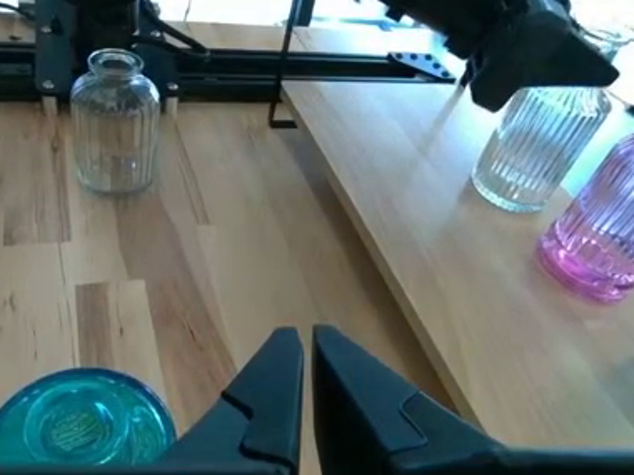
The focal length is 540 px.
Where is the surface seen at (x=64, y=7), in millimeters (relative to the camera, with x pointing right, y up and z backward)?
(-230, 210, -473)

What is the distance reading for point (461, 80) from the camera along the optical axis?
0.596 m

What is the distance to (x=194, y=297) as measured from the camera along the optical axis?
1.145 ft

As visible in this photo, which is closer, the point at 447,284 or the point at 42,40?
the point at 447,284

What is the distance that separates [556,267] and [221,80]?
13.47 inches

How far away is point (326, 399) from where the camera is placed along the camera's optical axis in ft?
0.275

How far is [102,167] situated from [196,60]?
0.204m

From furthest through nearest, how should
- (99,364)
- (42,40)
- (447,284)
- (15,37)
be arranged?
(15,37) > (42,40) > (447,284) > (99,364)

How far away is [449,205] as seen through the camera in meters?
0.418

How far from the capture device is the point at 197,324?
1.096 feet

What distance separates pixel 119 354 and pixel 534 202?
323mm

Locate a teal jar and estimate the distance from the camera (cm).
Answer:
[79,427], 17.8 cm

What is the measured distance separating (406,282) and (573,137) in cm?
16.3

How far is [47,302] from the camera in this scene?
0.315 m

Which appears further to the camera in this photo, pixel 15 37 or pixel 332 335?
pixel 15 37

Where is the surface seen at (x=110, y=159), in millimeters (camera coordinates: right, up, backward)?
(-150, 57, -380)

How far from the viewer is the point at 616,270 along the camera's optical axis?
1.186ft

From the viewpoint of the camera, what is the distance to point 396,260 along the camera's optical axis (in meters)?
0.359
